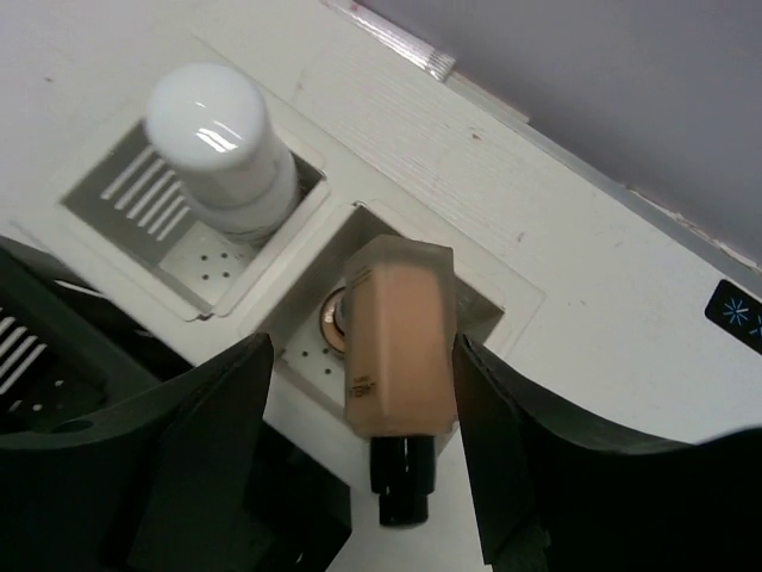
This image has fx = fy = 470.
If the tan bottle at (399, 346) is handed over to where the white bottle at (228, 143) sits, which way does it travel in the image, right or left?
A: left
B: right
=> A
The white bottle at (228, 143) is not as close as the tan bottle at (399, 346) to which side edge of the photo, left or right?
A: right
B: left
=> A
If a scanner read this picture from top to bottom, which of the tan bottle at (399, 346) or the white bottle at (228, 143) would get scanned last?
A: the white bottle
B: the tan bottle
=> B
